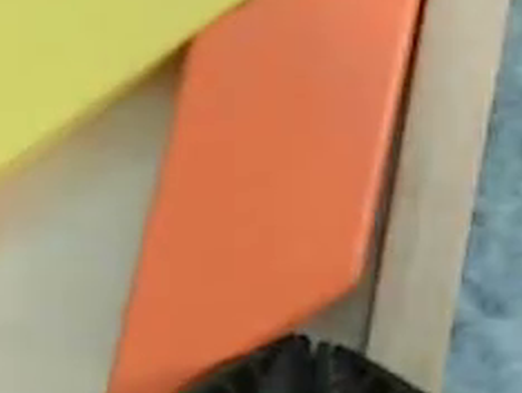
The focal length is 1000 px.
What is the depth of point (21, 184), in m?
0.123
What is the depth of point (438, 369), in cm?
12.2
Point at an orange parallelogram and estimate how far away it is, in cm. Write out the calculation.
Position in the image: (282, 177)
Edge pixels: (169, 143), (380, 190)
Size in the image = √((380 − 169)² + (190 − 143)²) = 216 px
True size ≈ 2.5 cm
Depth = focal length × true size ÷ size in the image = 1000 × 2.5 ÷ 216 = 11.6 cm
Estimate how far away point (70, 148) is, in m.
0.123
